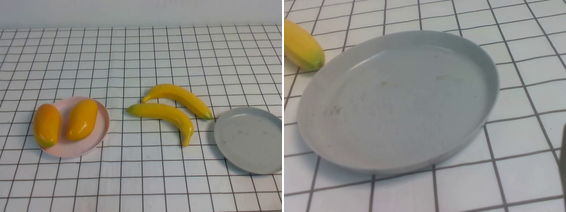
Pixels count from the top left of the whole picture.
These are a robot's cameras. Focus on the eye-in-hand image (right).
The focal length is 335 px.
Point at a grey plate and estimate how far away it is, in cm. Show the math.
Pixel: (400, 98)
Edges: (298, 125), (498, 80)
Span in the image = sqrt((498 - 298)**2 + (125 - 80)**2) = 205 px
Physical span ~ 19.0 cm
Depth = focal length * physical span / span in the image = 335 * 19.0 / 205 = 31.0 cm
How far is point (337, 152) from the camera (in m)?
0.296
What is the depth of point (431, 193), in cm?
26.2
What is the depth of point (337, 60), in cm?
37.3
